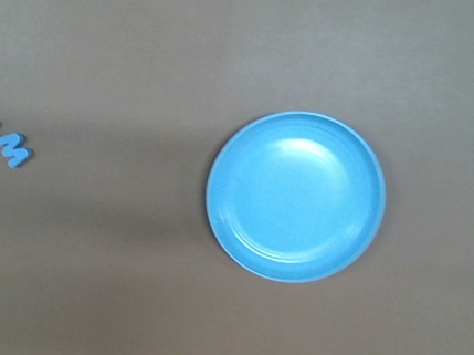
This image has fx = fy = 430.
Input: What's the minimum gripper opening that fits around the blue plate at pixel x=295, y=186? A rough figure will do. Tell me briefly.
Output: Best guess: 198mm.
